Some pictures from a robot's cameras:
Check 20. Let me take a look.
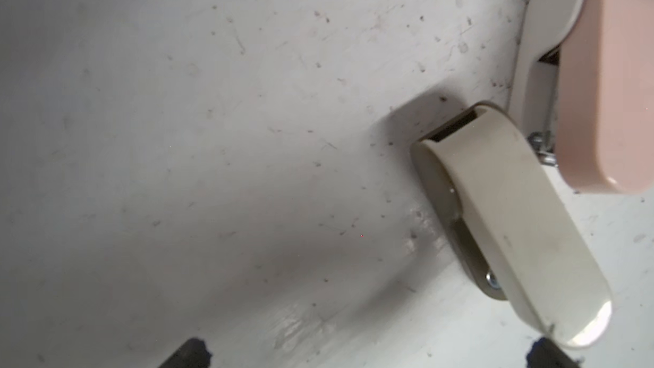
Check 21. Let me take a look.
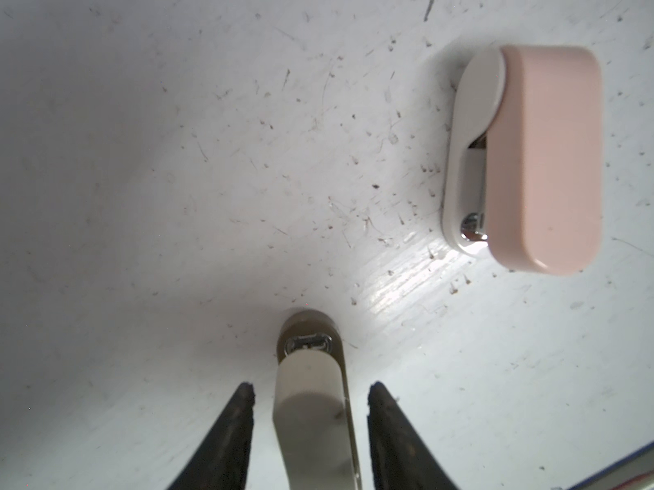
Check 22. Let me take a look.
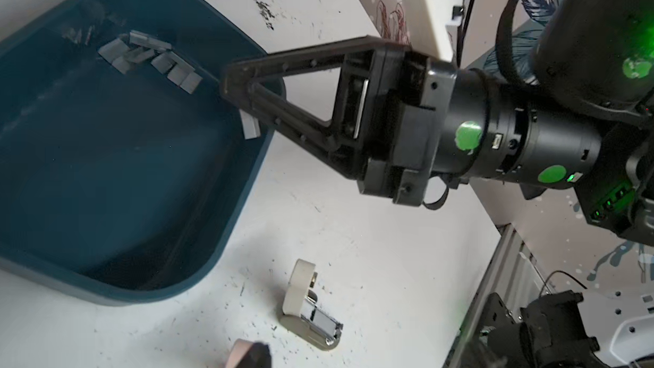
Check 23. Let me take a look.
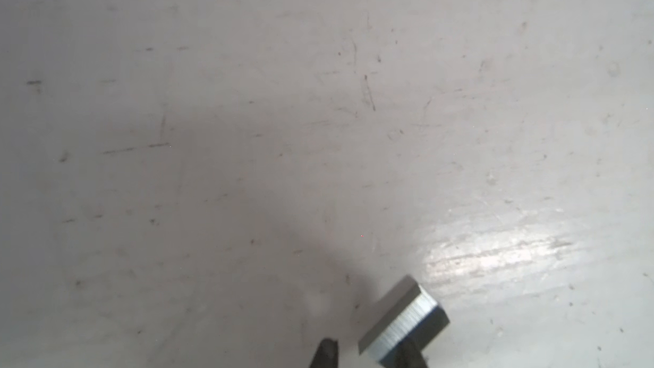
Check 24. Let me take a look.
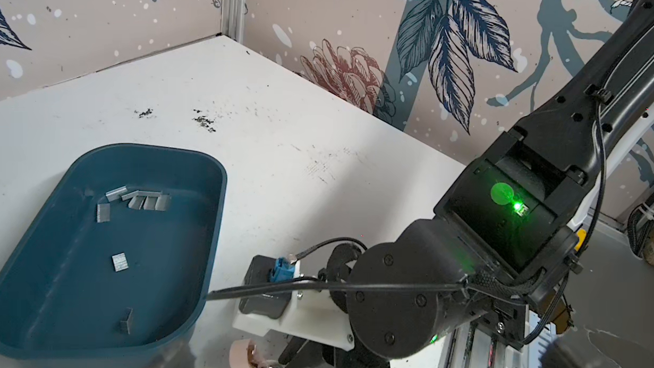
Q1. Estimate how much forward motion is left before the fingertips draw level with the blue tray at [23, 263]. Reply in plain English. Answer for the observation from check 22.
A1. The forward distance from the fingertips along the approach axis to the blue tray at [23, 263] is 7.2 cm.

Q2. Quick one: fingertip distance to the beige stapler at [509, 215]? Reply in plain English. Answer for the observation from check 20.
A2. The straight-line distance between the gripper tips and the beige stapler at [509, 215] is 5.2 cm.

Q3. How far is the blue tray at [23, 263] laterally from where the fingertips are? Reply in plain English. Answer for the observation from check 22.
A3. The sideways correction needed to align the end effector with the blue tray at [23, 263] is 16.2 cm to the left.

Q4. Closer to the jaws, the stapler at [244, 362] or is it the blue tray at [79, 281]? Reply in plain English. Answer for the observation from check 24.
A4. Of the stapler at [244, 362] and the blue tray at [79, 281], the one with less distance to the fingertips is the stapler.

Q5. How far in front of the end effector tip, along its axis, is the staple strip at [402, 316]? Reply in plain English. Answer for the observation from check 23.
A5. The gripper's remaining advance to be level with the staple strip at [402, 316] is 1.2 cm.

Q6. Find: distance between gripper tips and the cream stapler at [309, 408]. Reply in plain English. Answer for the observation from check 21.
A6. From the fingertips, the distance to the cream stapler at [309, 408] comes to 1.7 cm.

